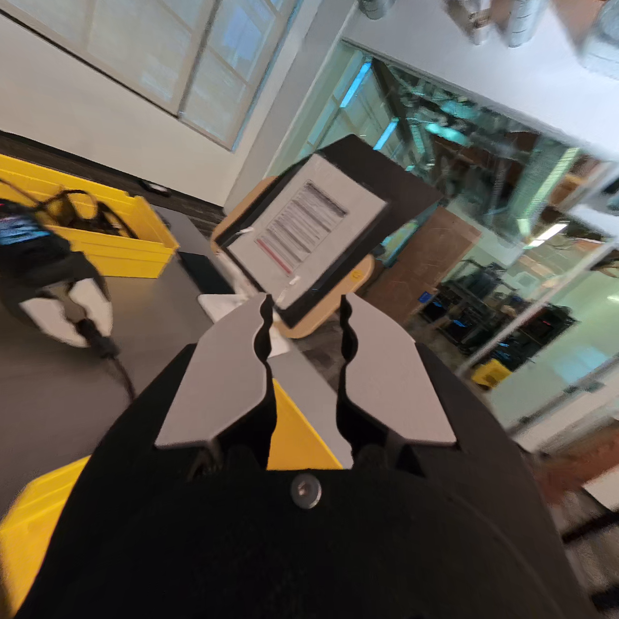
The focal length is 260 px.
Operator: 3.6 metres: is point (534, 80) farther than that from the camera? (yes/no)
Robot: no
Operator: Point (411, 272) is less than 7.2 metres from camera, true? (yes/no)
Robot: yes
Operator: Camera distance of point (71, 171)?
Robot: approximately 2.19 metres
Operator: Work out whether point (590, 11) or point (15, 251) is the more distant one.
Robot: point (590, 11)
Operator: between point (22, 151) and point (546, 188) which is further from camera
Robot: point (546, 188)
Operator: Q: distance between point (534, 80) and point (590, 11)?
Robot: approximately 0.46 metres
